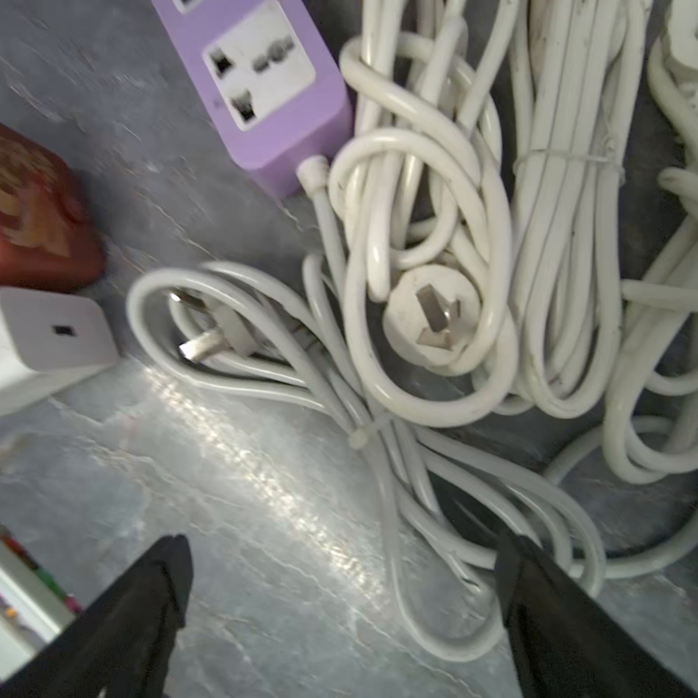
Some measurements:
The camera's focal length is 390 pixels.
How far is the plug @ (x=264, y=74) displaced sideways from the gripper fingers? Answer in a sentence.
The lateral move that lines the hand up with the plug @ (x=264, y=74) is 1.1 in left.
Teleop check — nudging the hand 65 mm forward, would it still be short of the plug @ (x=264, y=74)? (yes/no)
Yes.
